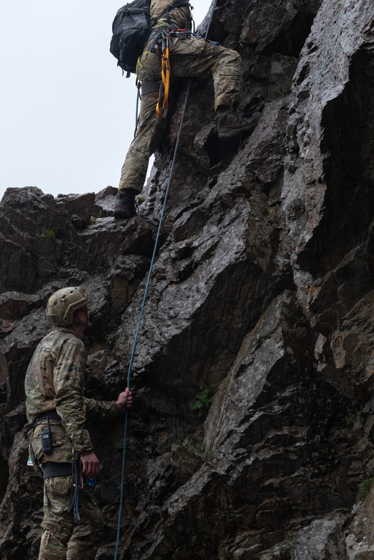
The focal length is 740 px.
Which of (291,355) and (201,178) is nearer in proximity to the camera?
(291,355)

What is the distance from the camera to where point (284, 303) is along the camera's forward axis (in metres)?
8.74

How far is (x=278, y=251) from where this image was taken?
917cm

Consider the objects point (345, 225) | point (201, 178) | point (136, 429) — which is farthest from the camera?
point (201, 178)

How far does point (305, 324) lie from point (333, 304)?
58 centimetres

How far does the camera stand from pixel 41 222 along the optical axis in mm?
11327

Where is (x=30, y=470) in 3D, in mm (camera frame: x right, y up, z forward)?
(-1992, -2433, 9361)

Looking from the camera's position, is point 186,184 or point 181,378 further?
point 186,184

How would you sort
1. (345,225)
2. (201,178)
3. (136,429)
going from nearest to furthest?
(345,225) → (136,429) → (201,178)

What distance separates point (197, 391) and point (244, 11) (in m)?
6.48

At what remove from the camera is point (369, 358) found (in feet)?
25.3

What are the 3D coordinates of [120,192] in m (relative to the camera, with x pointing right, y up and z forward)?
(-1.03, 1.36, 11.42)

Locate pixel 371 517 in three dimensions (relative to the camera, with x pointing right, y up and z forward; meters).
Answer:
(1.81, -2.33, 7.32)

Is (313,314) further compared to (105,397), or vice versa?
(105,397)

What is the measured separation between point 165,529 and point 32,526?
198 cm

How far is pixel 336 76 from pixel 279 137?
2365 millimetres

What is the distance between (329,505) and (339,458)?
50cm

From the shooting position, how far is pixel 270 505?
314 inches

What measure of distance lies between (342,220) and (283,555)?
3571 mm

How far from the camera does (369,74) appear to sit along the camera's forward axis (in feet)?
24.5

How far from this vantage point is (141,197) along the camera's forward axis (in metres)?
12.5

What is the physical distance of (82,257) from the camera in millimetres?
11228

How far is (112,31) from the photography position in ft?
41.4
